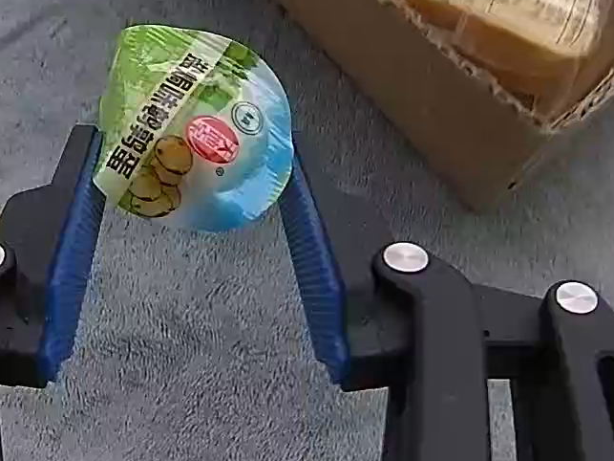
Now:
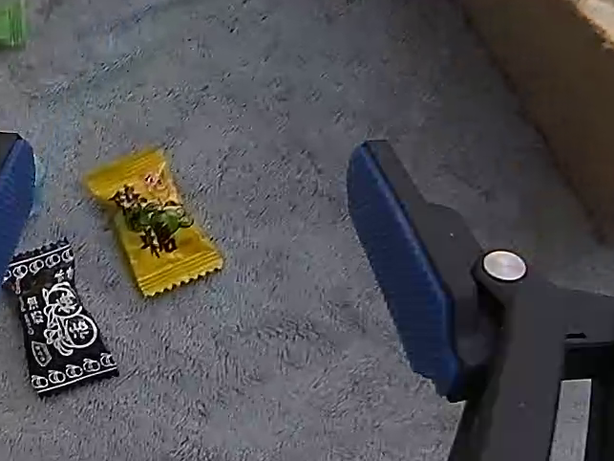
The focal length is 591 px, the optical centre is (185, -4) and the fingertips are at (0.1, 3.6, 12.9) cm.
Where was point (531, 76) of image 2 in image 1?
[346, 51]
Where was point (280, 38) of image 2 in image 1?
[88, 63]
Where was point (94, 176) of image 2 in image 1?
out of view
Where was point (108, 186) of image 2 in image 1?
out of view
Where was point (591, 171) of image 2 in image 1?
[430, 137]
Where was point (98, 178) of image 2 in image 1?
out of view
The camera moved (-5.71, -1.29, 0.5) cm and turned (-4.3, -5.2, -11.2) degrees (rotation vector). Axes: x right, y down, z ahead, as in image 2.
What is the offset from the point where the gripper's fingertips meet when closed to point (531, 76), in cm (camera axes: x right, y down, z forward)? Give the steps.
Match in image 1: (346, 51)
Lens distortion: too large to triangulate
Depth by eye ≈ 18.6 cm
Right of the camera ≈ 12.5 cm
Down from the camera ≈ 2.9 cm
Offset = (right, down, depth) - fingertips = (12.5, 2.9, 18.6) - (0.1, 3.6, 12.9) = (12.4, -0.7, 5.7) cm
Between the fingers? no
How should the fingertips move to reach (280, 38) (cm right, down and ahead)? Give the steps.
Match in image 1: (88, 63)
Lens distortion: small
With the camera's turn undone = (88, 63) rotated by (4.3, 5.2, 11.2) degrees = (136, 4)
Disparity in x = 136 - 280 = -144 px
Pixels from centre = 136 - 185 = -49 px
Depth = (focal length × move right - pixels from centre × move ahead) / disparity = (591 × (-5.71) - (-49) × 0.5) / (-144) = (-3374.61 - (-24.5)) / (-144) = -3350.11 / (-144) = 23.3 cm
Right of the camera = (x - centre x) × depth / focal length = (280 - 185) × 23.3 / 591 = 3.7 cm
Down from the camera = (y - centre y) × depth / focal length = (38 - (-4)) × 23.3 / 591 = 1.7 cm
Offset = (right, down, depth) - fingertips = (3.7, 1.7, 23.3) - (0.1, 3.6, 12.9) = (3.6, -1.9, 10.4) cm
Between the fingers? no
